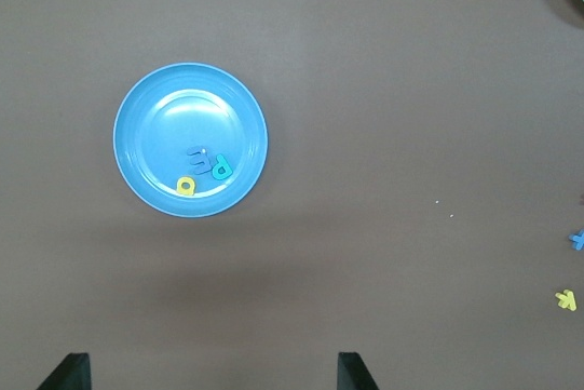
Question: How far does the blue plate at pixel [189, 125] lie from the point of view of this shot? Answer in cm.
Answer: The blue plate at pixel [189, 125] sits about 55.5 centimeters away.

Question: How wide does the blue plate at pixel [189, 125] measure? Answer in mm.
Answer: 198 millimeters, roughly.

